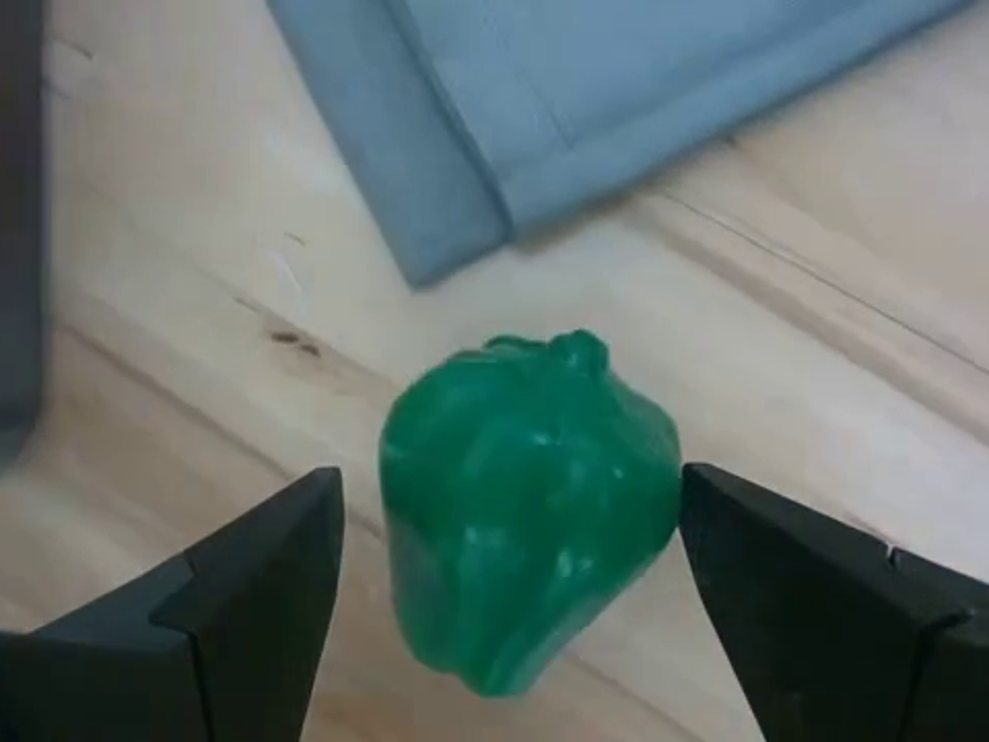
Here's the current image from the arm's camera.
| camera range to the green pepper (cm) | 9.0 |
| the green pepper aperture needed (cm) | 5.1 |
